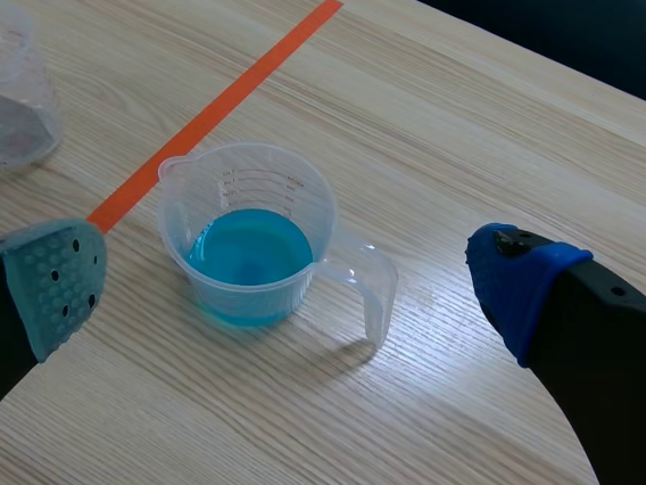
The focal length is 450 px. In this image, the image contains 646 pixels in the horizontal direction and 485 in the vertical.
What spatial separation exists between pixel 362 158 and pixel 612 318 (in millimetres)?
319

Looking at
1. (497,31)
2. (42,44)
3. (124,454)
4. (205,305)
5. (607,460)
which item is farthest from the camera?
(497,31)

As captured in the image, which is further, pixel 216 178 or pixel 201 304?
pixel 201 304

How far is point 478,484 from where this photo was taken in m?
0.268

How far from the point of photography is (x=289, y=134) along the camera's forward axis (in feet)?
1.250

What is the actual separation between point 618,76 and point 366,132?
32.0 centimetres

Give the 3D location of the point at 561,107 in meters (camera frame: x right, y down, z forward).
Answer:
(0.245, -0.139, 0.446)

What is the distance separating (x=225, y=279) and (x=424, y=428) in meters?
0.159

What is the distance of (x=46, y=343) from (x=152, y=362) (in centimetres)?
19.8

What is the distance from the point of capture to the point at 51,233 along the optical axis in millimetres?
90

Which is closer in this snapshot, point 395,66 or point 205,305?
point 205,305

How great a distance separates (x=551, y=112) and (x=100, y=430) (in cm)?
46.8

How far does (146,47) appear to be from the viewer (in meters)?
0.411

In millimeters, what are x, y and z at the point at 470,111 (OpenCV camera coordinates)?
(143, -128, 425)

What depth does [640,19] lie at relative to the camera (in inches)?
18.24

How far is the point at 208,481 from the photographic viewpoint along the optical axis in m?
0.251

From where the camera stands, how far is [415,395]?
0.949 feet

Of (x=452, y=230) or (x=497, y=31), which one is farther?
(x=497, y=31)

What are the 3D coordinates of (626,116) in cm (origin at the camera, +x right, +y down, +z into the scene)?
(31.7, -13.2, 45.2)

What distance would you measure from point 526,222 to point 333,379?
0.687 feet

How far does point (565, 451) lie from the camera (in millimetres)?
284

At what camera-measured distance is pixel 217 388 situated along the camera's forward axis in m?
0.275

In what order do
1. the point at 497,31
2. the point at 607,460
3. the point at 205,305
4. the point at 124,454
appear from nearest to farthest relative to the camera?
the point at 607,460 → the point at 124,454 → the point at 205,305 → the point at 497,31
